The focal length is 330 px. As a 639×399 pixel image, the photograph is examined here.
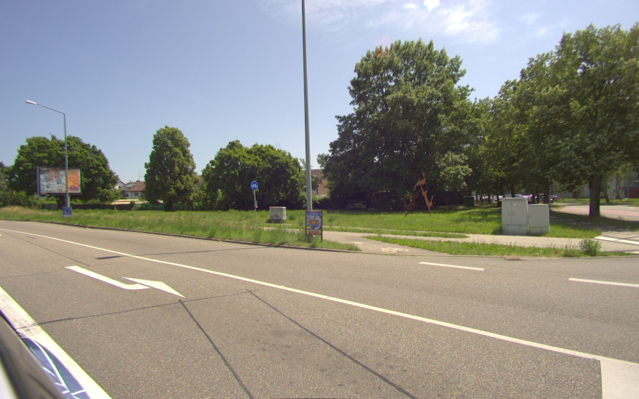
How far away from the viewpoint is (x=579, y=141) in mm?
17155

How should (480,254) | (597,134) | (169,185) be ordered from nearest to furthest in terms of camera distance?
(480,254) → (597,134) → (169,185)

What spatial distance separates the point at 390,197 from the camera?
4303 centimetres

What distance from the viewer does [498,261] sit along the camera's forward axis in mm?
8127

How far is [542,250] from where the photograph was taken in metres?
9.61

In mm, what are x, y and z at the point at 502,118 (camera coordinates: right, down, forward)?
(11990, -4947, 21176)

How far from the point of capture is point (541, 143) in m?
19.2

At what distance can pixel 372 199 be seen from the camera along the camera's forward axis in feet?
178

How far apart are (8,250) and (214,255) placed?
7.84m

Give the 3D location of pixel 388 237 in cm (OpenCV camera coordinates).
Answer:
(308, 156, 1377)

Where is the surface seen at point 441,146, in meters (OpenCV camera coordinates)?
(15.83, -6.33, 41.48)

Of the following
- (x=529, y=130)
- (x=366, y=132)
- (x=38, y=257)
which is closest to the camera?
(x=38, y=257)

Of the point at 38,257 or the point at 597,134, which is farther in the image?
the point at 597,134

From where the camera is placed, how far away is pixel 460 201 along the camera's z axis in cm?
5597

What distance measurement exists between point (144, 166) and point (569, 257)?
60.1 meters

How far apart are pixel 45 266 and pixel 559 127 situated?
27.5 m

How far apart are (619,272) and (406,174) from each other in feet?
103

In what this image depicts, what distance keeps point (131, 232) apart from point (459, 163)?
31801 millimetres

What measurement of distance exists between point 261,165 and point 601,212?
123 ft

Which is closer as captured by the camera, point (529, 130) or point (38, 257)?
point (38, 257)

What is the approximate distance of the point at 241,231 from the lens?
1453 cm

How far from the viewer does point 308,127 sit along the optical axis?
1216 centimetres

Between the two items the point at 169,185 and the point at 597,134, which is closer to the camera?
the point at 597,134
